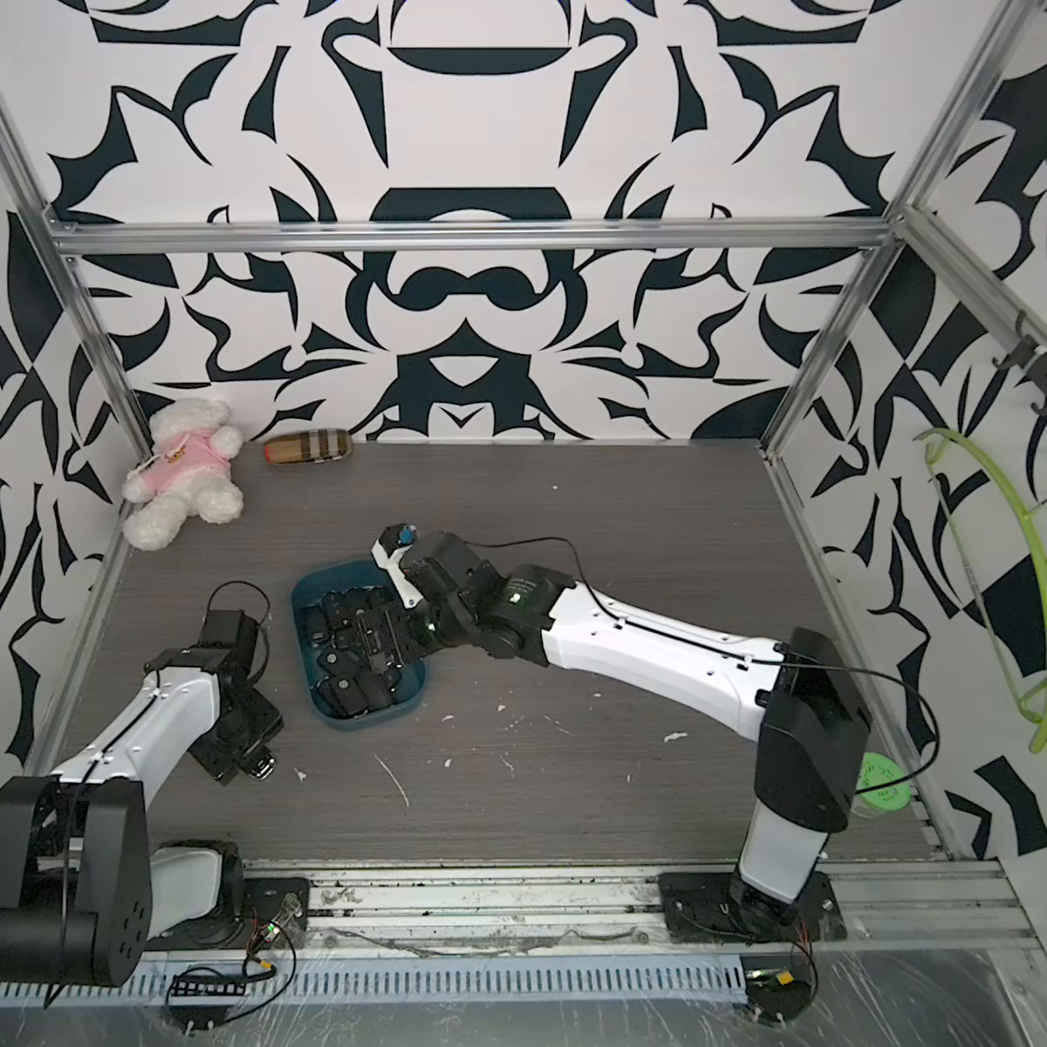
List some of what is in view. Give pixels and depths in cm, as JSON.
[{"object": "black car key", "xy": [359, 642], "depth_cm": 70.8}, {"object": "black car key", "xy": [378, 687], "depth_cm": 90.7}, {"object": "black car key box front", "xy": [337, 695], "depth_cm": 89.1}, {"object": "black car key right side", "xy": [399, 650], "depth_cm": 69.9}, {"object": "black car key", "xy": [318, 626], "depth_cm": 96.2}, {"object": "black car key", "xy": [338, 664], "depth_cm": 93.6}]
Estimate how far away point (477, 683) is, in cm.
93.2
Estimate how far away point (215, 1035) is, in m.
0.68
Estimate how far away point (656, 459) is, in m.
1.24
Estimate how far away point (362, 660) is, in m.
0.73
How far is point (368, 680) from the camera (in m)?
0.92
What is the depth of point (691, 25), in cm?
75.9
